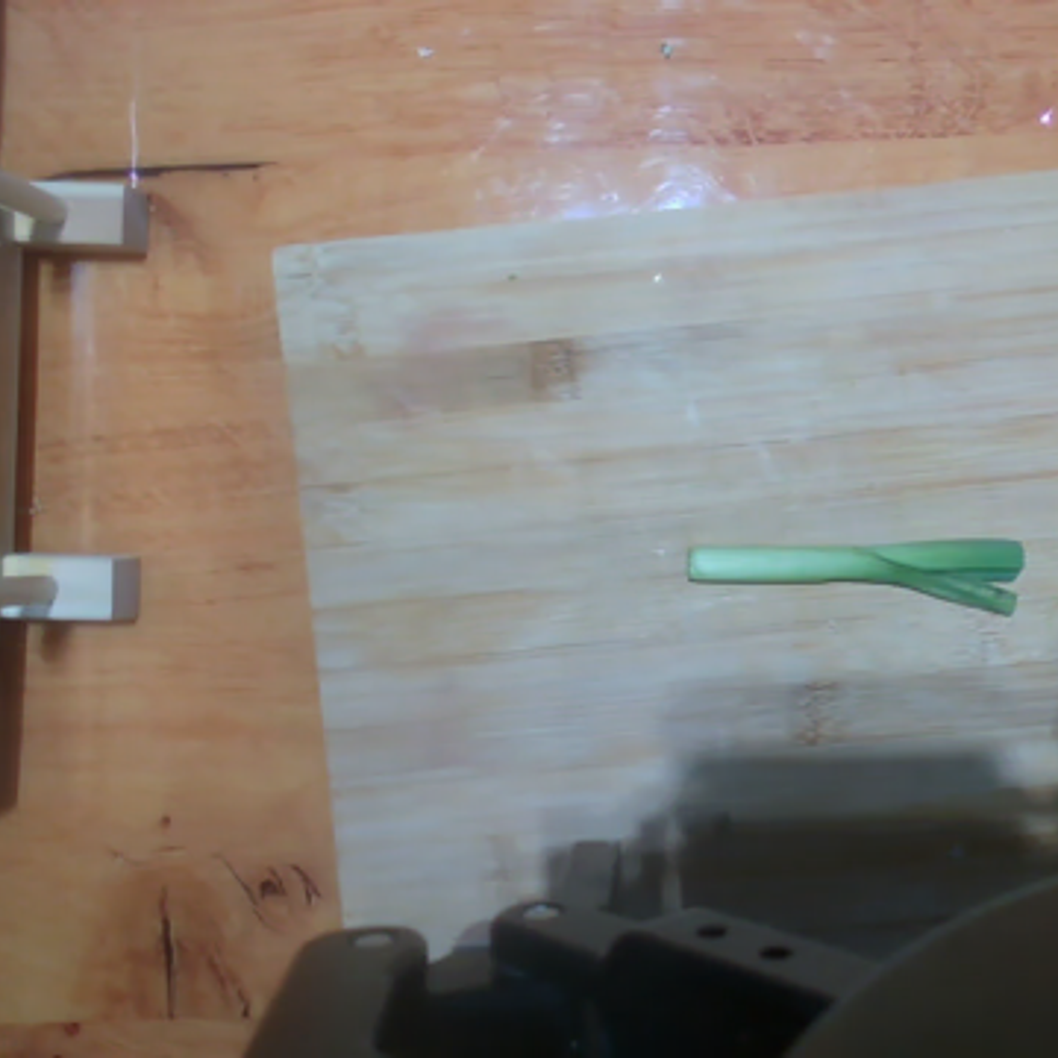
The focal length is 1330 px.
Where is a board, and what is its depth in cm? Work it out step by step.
Position in the image: (1041, 357)
Endpoints: (813, 197), (886, 931)
Span in the image = sqrt((886 - 813)^2 + (931 - 197)^2) = 738 px
Actual span ≈ 22.7 cm
Distance = focal length * actual span / span in the image = 1330 * 22.7 / 738 = 40.9 cm
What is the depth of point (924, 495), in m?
0.41
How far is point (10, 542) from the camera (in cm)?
41.4
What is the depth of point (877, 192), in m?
0.41
